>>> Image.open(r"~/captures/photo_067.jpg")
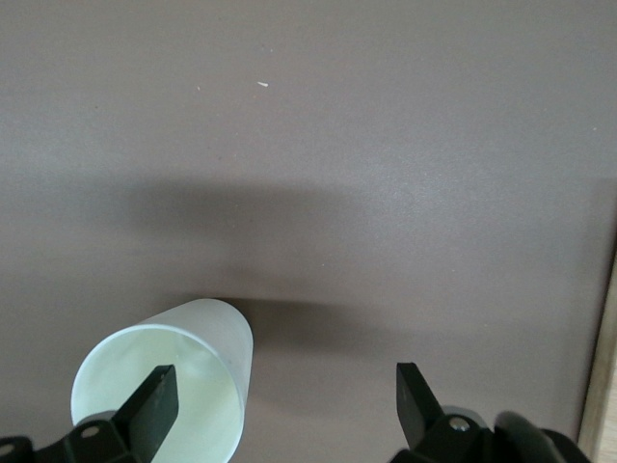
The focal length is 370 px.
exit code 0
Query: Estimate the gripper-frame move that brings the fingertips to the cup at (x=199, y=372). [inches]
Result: left by 2.4 inches / down by 1.5 inches / forward by 2.9 inches
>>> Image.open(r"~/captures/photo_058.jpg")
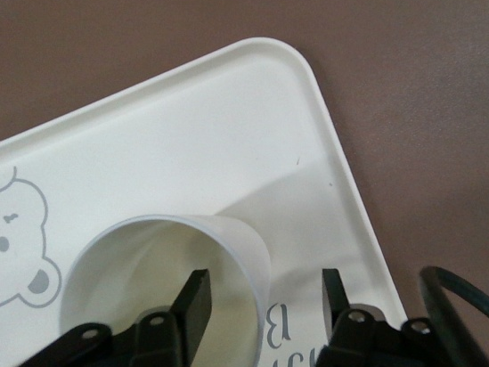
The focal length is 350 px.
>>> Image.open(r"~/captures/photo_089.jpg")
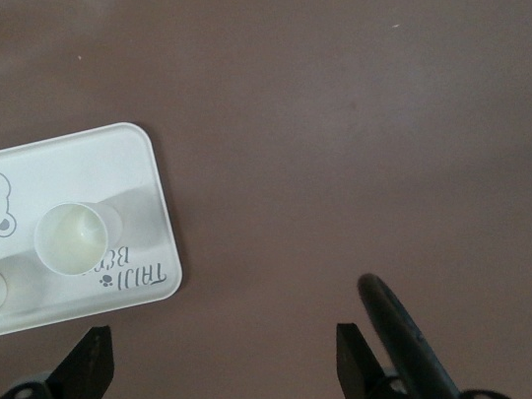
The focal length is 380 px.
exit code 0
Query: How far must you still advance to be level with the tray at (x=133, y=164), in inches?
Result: 12.2 inches
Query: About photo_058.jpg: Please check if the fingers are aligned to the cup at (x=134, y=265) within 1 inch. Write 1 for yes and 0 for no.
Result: 0
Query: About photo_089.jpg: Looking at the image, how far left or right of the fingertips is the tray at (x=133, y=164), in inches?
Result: left by 5.0 inches
